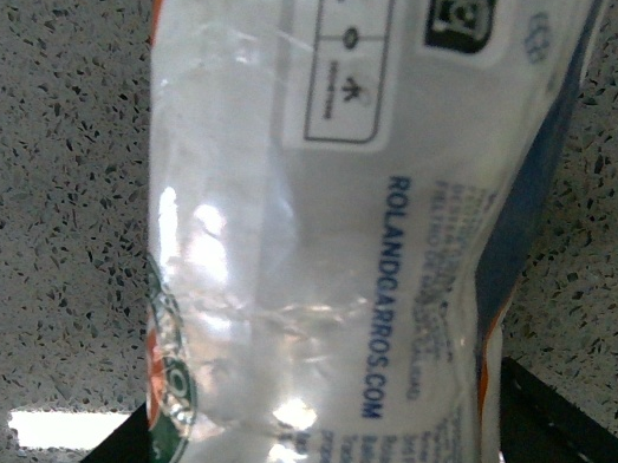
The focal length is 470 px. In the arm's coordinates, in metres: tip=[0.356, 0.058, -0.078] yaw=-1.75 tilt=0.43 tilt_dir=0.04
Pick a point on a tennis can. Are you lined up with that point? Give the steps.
Tennis can: at (314, 273)
Going straight down, the gripper lands at: (339, 372)
Offset right in the image ≈ -0.004 m
Offset up in the image ≈ 0.026 m
Image right, in the arm's axes = (cos(yaw), sin(yaw)) = (cos(-1.75), sin(-1.75)) = (-0.178, -0.984)
Image up, in the arm's axes = (-sin(yaw), cos(yaw)) = (0.984, -0.178)
Move = offset right * image right + offset up * image up = -0.004 * (-0.178, -0.984) + 0.026 * (0.984, -0.178) = (0.026, -0.001) m
Target = tip + move = (0.356, 0.058) + (0.026, -0.001) = (0.382, 0.057) m
Length of the move = sqrt(0.026^2 + (-0.001)^2) = 0.026 m
Lined up (within 0.02 m)? 0.026 >= 0.02, so no
